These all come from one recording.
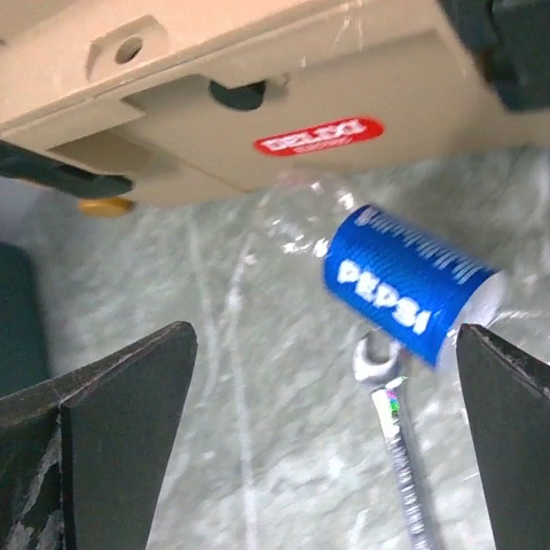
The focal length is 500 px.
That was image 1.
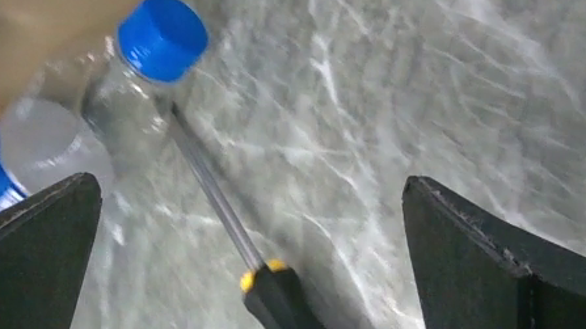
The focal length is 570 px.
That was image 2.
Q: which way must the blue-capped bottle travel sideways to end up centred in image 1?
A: Left
